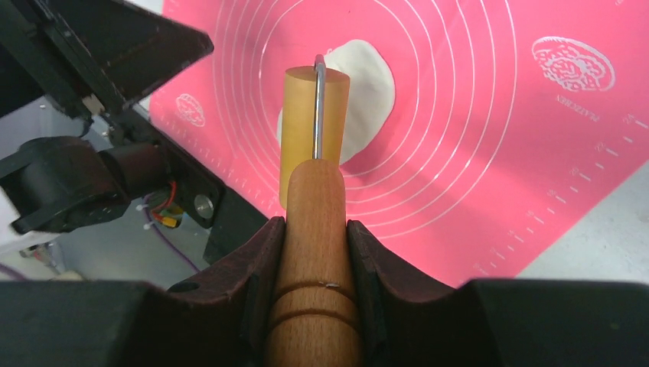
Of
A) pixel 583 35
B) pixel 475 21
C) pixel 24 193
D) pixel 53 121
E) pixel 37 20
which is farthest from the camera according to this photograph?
pixel 53 121

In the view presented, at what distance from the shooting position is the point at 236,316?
0.216 ft

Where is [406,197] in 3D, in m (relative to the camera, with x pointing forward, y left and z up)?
(0.269, -0.068, -0.012)

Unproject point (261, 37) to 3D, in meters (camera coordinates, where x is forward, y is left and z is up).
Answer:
(0.288, 0.053, 0.126)

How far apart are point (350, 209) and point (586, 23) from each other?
0.202 meters

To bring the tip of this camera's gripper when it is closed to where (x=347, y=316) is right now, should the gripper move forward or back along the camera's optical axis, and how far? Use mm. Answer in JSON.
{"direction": "back", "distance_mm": 55}

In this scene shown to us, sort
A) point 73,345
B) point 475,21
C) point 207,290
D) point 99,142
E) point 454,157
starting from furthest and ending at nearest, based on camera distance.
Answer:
point 99,142
point 454,157
point 475,21
point 207,290
point 73,345

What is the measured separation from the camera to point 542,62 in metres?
0.196

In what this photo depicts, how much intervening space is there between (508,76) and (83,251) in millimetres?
753

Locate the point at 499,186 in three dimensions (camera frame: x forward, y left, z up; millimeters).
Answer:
(230, -123, -2)

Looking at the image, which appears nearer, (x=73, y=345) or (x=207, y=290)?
(x=73, y=345)

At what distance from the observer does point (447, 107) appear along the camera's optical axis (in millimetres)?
231

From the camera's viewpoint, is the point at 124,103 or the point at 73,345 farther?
the point at 124,103

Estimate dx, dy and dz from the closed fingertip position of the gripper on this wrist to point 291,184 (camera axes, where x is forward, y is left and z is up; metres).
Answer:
(0.005, 0.011, 0.017)

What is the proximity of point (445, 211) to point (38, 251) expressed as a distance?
36.06 inches

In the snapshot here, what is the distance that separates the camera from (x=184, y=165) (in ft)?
1.260

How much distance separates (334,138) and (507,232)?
0.144 metres

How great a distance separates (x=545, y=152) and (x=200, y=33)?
0.239m

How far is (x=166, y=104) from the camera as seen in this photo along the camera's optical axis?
14.97 inches

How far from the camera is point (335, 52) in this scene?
0.258m

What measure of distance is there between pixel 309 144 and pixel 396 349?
0.485 ft

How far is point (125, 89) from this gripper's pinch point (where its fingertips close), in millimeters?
139

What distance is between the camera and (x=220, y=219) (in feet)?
1.298

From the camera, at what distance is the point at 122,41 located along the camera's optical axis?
0.617ft

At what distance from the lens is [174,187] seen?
40.3 cm

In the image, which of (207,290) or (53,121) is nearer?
(207,290)

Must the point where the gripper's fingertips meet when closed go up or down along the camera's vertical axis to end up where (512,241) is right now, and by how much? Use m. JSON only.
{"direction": "down", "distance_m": 0.024}
